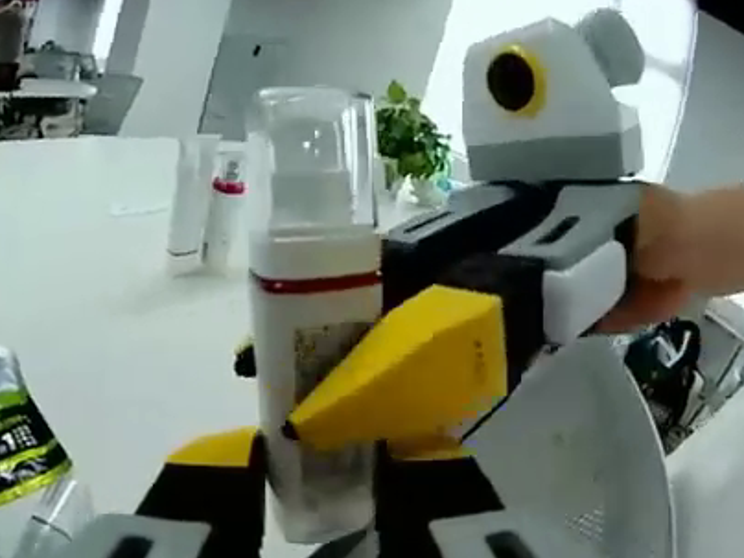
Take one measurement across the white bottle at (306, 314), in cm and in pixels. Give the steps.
True span ≈ 2.8 cm
Endpoints: (253, 314), (378, 314)
Span in pixels = 378 - 253 = 125 px
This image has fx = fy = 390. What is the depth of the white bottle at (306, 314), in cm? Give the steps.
Distance from the camera = focal length * true span / span in pixels = 390 * 2.8 / 125 = 8.7 cm
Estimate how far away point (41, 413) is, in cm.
23.3
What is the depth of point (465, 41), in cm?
233.8
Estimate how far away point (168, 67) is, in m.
2.648
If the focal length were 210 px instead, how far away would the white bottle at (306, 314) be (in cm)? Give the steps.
Distance from the camera = focal length * true span / span in pixels = 210 * 2.8 / 125 = 4.7 cm
